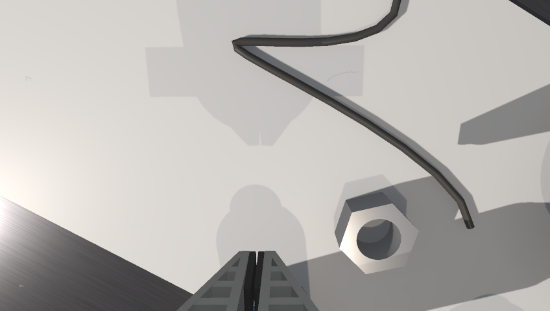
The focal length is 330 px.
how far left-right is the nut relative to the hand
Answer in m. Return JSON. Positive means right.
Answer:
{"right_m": 0.069}
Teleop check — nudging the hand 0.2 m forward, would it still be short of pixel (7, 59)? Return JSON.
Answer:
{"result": false}
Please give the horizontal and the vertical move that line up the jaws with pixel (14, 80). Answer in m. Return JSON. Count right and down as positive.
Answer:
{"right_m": -0.147, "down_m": -0.069}
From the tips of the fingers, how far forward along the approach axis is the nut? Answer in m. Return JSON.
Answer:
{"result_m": 0.061}
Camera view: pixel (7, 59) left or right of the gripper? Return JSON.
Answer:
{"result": "left"}
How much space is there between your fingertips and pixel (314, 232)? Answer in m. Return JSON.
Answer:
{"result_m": 0.082}
